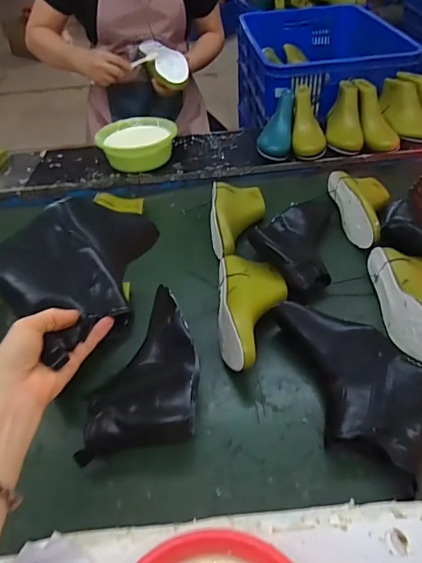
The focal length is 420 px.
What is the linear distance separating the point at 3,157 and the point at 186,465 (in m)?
0.907

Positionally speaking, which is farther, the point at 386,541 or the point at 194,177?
the point at 194,177

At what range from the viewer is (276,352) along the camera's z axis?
643 mm

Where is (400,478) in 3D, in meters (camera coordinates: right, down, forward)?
(0.213, 0.222, 0.473)

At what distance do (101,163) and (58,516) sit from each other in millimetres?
804

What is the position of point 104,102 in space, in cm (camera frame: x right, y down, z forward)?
(-31.2, -52.4, 123.5)

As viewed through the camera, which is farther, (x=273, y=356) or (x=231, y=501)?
(x=273, y=356)

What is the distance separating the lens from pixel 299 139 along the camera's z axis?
3.294 ft

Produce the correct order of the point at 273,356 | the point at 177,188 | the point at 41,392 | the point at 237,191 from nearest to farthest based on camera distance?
the point at 41,392 < the point at 273,356 < the point at 237,191 < the point at 177,188

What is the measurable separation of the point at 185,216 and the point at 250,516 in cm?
61.9

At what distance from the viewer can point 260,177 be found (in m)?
1.017

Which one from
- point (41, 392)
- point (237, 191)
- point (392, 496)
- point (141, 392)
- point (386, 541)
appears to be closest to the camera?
point (41, 392)

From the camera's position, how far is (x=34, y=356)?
39.8 centimetres

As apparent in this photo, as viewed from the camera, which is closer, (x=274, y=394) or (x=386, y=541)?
(x=386, y=541)

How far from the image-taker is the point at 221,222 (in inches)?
30.32

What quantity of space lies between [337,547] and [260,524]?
7.8 centimetres

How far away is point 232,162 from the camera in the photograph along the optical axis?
1006mm

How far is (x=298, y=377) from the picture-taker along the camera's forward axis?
1.972ft

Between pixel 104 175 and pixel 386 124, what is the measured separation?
2.242ft

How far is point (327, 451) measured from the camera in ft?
1.705

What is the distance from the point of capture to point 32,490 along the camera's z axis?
1.701 feet

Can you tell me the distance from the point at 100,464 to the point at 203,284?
31.4 cm

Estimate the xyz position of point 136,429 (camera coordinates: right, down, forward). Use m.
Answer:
(-0.092, 0.183, 0.522)
